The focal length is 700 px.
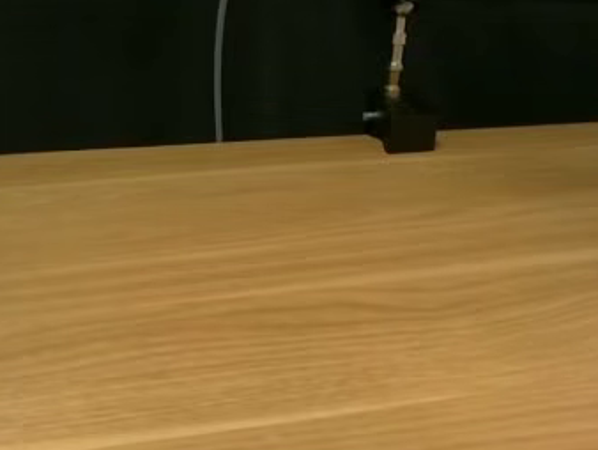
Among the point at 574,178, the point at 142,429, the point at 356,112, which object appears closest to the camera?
the point at 142,429

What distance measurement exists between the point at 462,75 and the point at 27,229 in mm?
490

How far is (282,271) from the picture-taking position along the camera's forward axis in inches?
16.92

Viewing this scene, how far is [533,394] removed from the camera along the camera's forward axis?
340mm

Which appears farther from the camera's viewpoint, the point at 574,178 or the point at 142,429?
the point at 574,178

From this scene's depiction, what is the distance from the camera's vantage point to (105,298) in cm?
39.2

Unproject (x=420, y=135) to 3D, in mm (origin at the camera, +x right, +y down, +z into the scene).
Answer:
(103, -76, 613)

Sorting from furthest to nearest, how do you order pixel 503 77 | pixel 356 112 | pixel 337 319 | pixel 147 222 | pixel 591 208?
pixel 503 77 > pixel 356 112 > pixel 591 208 > pixel 147 222 > pixel 337 319

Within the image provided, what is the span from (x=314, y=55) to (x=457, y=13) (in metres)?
0.159

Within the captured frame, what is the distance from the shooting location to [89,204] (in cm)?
49.5

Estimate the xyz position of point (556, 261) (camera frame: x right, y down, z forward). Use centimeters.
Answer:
(16.7, 2.4, 46.0)

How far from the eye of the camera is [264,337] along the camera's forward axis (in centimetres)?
36.8

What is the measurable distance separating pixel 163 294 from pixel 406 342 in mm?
140

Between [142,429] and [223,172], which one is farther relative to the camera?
[223,172]

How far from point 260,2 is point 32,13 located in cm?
20.3

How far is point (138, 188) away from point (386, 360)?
0.837 ft

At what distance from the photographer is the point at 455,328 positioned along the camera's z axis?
38.6 centimetres

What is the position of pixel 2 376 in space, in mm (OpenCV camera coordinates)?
(-146, 74, 326)

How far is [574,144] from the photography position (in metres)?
0.656

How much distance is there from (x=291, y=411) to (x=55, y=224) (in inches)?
9.38

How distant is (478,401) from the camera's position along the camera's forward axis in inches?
13.12

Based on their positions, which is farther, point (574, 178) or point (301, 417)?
point (574, 178)

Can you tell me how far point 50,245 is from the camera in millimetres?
440
